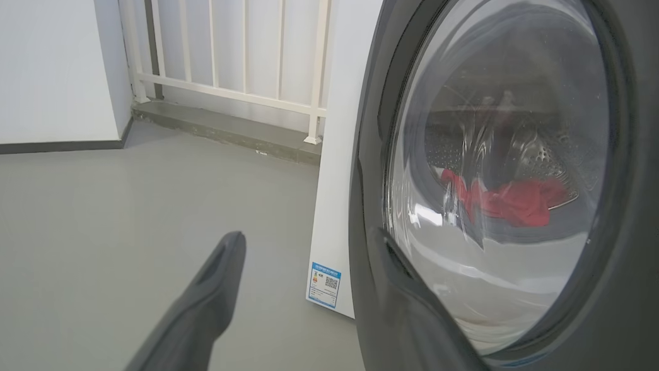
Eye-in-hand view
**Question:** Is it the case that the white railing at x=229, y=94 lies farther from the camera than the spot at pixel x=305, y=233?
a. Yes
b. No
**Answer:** a

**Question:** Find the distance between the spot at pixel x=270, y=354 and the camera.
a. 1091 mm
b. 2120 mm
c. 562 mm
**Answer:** c

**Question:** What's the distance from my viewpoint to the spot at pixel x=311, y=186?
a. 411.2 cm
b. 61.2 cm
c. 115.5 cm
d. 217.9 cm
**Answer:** c

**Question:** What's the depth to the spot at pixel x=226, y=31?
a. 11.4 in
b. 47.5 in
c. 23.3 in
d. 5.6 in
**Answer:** b

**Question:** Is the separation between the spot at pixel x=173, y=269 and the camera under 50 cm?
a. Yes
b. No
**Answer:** b

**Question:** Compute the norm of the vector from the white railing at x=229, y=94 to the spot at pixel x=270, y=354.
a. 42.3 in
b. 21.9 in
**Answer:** a

